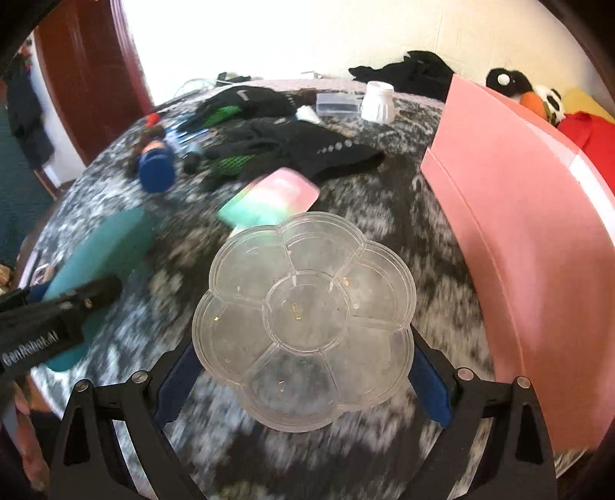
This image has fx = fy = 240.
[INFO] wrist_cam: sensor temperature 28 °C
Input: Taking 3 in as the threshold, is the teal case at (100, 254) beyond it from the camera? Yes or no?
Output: yes
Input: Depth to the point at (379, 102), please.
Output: I'd estimate 11.0 in.
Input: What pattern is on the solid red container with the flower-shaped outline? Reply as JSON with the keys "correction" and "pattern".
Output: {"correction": "The flower-shaped container is clear, not solid red.", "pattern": null}
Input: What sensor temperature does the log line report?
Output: 28 °C
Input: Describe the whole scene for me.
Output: A black gripper with blue pads is positioned around a clear, flower-shaped plastic tray above a table with a mottled black and white surface. Behind it on the table are dark gloves, a pastel pink and green item, a blue bottle-like object and other small things. A large pink bin or box stands on the right, with plush toys behind it.
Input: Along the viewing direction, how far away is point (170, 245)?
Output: Roughly 7.7 in.
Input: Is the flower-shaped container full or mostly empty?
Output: Mostly empty
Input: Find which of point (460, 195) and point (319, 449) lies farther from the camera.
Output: Point (460, 195) is farther.
